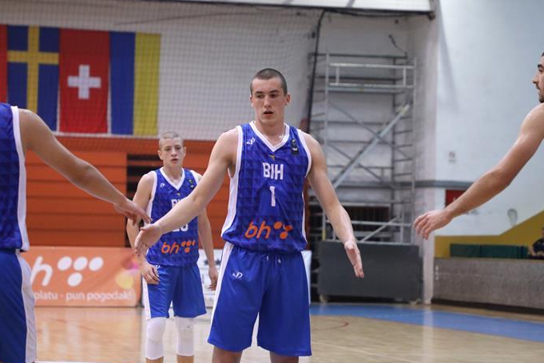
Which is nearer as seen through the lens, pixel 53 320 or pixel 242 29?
pixel 53 320

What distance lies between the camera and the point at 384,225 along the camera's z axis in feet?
75.2

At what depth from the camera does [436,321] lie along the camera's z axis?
58.6 ft

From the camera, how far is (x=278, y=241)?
5342 mm

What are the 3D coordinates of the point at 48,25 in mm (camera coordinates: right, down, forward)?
(-5300, -3701, 22216)

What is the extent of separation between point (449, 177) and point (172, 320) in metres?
8.49

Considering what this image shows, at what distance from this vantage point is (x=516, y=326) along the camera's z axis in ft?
54.7

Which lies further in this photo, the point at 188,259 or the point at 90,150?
the point at 90,150

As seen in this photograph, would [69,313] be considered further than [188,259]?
Yes

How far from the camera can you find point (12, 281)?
4.30 metres

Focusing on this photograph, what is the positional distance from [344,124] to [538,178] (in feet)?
16.2

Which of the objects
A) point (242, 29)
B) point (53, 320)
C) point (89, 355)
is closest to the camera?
point (89, 355)

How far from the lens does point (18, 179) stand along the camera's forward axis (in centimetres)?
441

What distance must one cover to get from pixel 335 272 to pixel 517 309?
444cm

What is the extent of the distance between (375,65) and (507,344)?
10.5 m

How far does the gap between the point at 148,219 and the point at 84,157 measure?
16743mm

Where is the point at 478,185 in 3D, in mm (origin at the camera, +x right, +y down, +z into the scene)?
(1125, 24, 5093)

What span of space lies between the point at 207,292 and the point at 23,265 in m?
14.7

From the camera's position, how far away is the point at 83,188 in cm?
477

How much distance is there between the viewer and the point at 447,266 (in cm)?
2222

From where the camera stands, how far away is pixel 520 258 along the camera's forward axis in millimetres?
20395

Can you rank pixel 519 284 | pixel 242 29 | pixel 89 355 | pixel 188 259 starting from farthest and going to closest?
pixel 242 29, pixel 519 284, pixel 89 355, pixel 188 259

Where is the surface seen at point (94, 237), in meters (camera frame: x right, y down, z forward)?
(-4.14, 1.30, 21.92)
